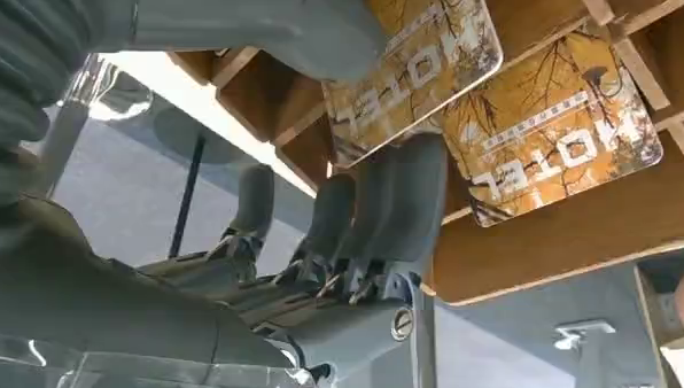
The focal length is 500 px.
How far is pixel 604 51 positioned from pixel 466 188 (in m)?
0.05

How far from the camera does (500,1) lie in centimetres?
13.1

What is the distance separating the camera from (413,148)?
132 millimetres

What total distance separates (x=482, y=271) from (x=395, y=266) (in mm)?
56

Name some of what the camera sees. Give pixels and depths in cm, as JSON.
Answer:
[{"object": "hotel card", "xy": [412, 33], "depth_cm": 11.8}]

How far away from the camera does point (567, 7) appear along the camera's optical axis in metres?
0.12

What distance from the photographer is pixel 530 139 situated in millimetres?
133

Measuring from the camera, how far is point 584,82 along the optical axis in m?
0.12

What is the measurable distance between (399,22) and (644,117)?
6.3cm

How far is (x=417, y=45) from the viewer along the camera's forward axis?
117 millimetres

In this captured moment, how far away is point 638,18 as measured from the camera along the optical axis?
0.10m

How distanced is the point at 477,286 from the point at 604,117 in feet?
0.24

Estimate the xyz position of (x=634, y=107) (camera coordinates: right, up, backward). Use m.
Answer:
(0.070, 0.021, -0.115)

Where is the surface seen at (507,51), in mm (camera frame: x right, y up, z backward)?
(43, 37, -126)

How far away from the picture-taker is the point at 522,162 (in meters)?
0.14
